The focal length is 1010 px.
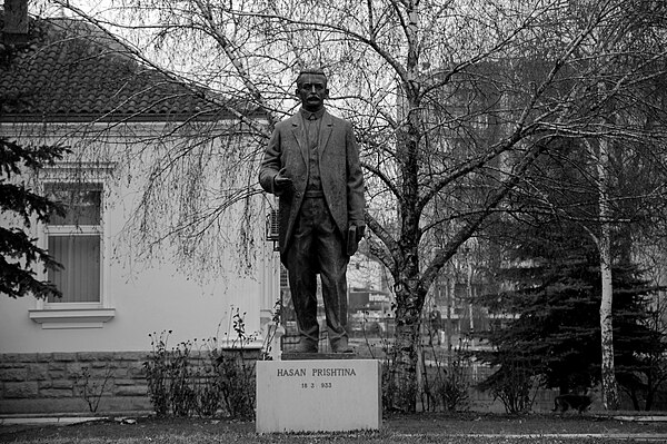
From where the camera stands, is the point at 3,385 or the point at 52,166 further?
the point at 3,385

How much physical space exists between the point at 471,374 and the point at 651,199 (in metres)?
14.0

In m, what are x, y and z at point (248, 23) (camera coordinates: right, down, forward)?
(-1.31, -3.04, 15.57)

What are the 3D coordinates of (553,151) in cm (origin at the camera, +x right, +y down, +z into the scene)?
(340, -108, 1568)

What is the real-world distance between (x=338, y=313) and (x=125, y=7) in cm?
746

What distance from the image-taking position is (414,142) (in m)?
15.4

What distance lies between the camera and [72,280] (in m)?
20.2

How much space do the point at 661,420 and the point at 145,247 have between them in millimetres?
9083

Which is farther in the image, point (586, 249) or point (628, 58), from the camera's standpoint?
point (586, 249)

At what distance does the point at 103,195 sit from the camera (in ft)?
58.0

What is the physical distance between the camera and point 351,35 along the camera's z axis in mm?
15133

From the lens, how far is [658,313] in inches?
926

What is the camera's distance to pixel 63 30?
630 inches

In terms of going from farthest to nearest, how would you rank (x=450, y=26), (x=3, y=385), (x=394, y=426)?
(x=3, y=385) > (x=450, y=26) > (x=394, y=426)

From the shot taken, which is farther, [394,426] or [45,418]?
[45,418]

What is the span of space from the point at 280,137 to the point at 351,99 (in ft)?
16.5

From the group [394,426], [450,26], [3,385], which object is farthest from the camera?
[3,385]

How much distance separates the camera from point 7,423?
17141 millimetres

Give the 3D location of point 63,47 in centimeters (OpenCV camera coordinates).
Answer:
(-486, -315, 1828)

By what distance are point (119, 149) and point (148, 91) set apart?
2993 mm

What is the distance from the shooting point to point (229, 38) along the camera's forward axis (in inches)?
627

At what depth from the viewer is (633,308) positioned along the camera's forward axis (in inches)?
922

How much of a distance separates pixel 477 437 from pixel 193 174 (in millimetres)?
6992
